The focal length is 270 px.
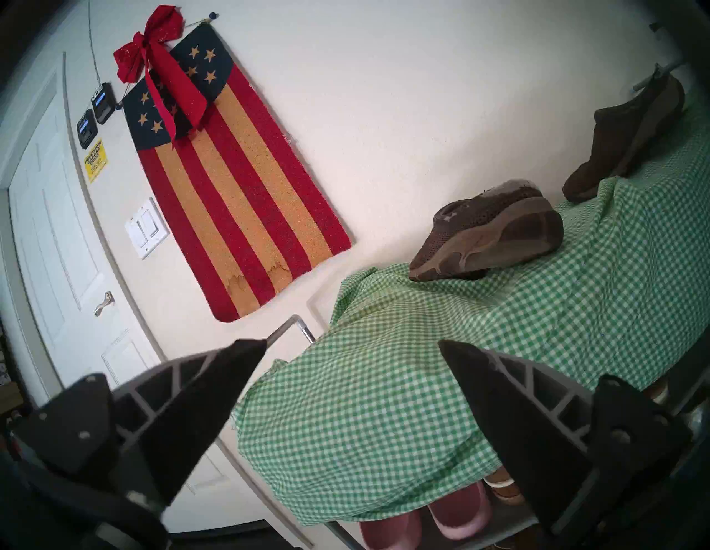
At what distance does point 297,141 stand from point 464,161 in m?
0.342

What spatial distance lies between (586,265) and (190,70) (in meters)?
0.854

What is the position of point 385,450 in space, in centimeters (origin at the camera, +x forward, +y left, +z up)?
(18.8, -2.4, -13.1)

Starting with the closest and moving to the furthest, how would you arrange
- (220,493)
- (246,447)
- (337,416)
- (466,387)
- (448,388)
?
(466,387)
(448,388)
(337,416)
(246,447)
(220,493)

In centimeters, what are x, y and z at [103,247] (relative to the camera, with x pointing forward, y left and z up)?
(63.9, 69.0, 7.0)

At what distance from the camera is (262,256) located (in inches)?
22.65

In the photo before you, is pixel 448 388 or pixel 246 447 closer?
pixel 448 388

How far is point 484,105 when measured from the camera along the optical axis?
487 millimetres

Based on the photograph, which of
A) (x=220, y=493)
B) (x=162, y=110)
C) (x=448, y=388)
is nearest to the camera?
(x=448, y=388)

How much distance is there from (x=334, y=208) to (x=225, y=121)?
323mm

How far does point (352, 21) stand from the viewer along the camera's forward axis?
1.664ft

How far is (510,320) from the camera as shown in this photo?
18.1cm

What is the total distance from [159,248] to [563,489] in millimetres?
783

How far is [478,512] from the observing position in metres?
0.280

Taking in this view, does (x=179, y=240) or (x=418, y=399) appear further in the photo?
(x=179, y=240)

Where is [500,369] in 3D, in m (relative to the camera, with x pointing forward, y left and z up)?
(0.079, -0.046, -0.030)

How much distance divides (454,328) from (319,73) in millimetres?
585

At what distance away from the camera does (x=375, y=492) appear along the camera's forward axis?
191mm

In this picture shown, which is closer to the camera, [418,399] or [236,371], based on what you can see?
[236,371]

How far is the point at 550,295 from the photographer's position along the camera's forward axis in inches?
6.98

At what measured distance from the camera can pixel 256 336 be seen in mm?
597

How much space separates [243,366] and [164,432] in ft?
0.129

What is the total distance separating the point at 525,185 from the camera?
0.634 ft
